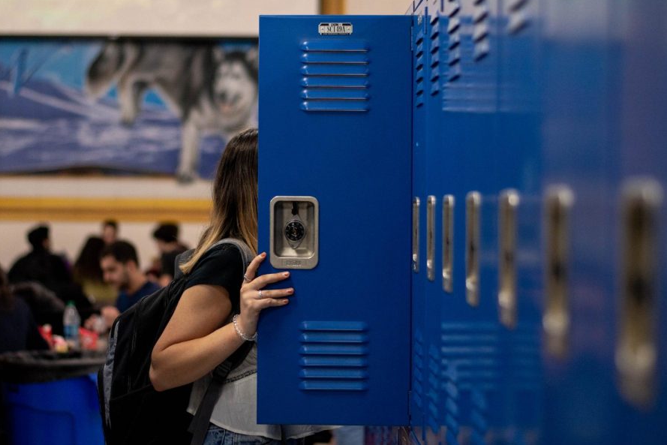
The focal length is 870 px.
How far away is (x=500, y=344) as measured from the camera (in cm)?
120

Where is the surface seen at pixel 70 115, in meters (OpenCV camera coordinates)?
(-2.36, -0.96, 7.79)

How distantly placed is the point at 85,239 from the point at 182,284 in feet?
19.7

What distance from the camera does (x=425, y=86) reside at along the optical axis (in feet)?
5.98

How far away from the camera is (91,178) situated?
25.5 ft

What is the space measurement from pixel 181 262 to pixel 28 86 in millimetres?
6266

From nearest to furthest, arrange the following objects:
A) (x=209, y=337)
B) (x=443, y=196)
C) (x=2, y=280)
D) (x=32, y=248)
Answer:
(x=443, y=196) → (x=209, y=337) → (x=2, y=280) → (x=32, y=248)

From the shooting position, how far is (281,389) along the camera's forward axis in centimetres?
204

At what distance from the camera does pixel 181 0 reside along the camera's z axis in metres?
7.72

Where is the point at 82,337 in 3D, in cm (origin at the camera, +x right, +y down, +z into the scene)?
(-147, 67, 509)

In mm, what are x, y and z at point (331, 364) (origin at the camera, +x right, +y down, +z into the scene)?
(-5, 335, 2047)

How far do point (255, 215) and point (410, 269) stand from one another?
40 centimetres

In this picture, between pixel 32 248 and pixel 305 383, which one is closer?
pixel 305 383

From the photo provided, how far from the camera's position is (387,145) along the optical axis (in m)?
2.03

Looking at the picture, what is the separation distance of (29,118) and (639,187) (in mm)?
7745

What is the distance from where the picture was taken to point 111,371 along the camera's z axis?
2.22 metres

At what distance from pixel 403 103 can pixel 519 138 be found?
938mm

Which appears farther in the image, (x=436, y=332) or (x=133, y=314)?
(x=133, y=314)

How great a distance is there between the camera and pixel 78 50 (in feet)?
25.5

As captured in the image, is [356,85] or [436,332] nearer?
[436,332]

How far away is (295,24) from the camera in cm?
202

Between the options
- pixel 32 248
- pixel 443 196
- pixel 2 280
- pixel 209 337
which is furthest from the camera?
pixel 32 248

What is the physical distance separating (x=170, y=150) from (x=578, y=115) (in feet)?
23.4
